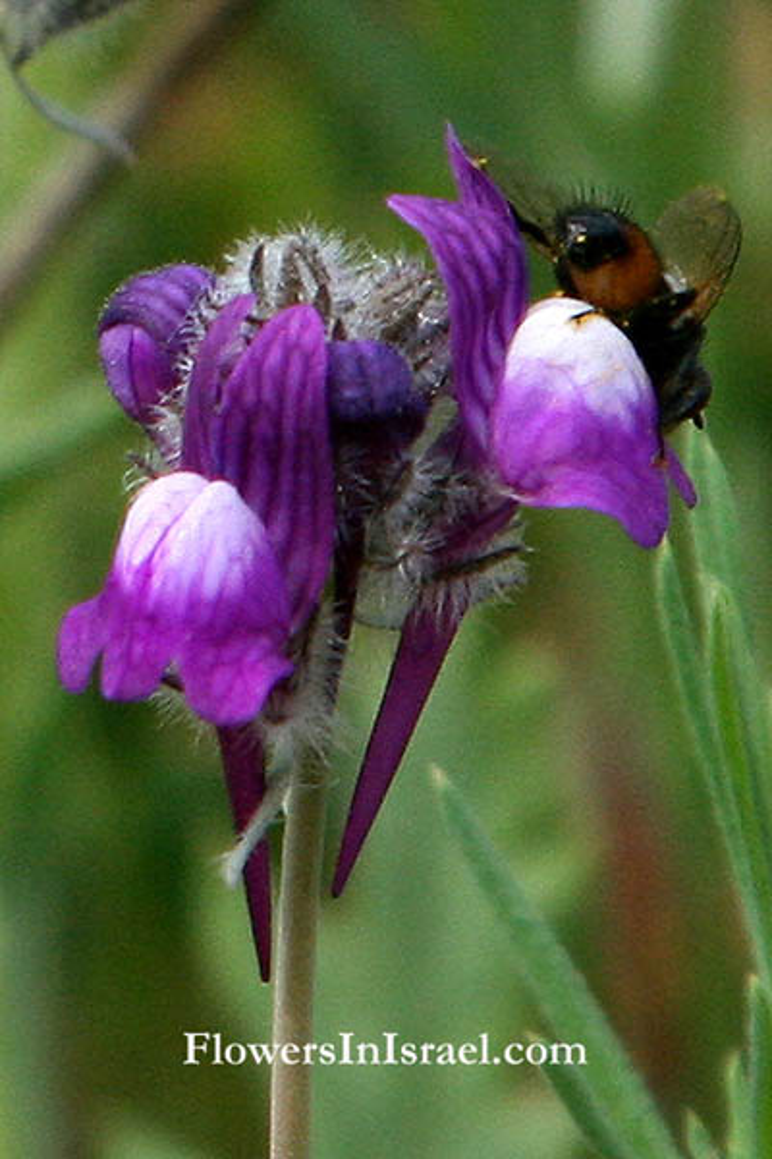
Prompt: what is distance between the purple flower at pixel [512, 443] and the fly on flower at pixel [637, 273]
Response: 0.5 inches.

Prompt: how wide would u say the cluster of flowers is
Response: 0.7 inches.

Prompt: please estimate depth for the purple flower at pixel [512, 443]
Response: 4.0 inches.

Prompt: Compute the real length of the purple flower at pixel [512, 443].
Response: 0.8 inches.

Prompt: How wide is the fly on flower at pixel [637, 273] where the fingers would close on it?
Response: 0.2 inches.

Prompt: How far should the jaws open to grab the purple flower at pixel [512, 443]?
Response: 0.3 inches.

